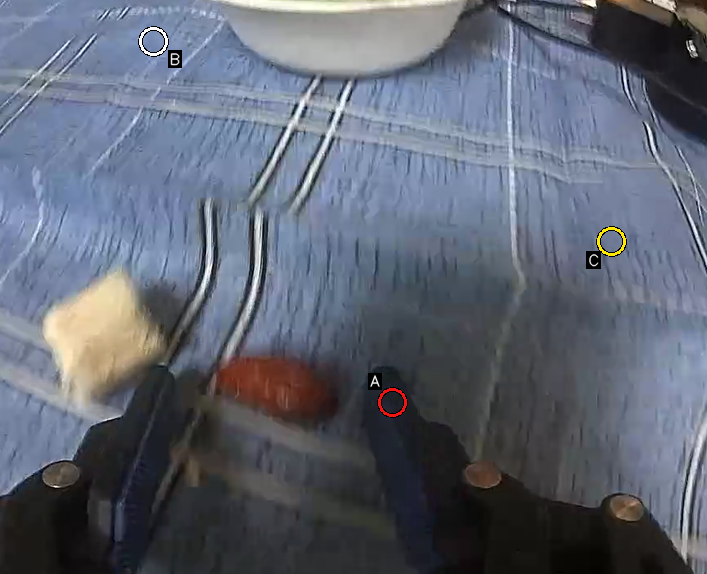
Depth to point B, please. 233 millimetres
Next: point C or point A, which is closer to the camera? Point A
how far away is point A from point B 231 millimetres
